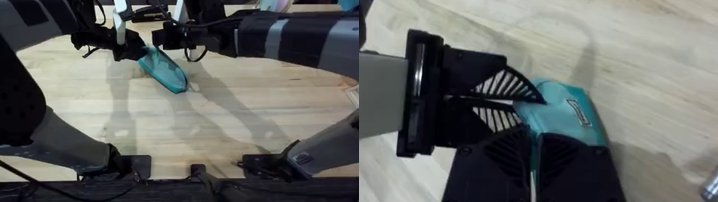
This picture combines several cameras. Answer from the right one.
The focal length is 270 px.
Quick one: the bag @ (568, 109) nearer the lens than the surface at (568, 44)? Yes
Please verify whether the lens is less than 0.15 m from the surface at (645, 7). No
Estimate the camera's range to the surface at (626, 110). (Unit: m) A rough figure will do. Approximately 0.30 m
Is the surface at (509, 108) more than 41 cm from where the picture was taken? No
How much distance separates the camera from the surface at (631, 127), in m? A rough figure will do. Approximately 0.29 m
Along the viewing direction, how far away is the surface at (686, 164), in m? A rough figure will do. Approximately 0.26 m
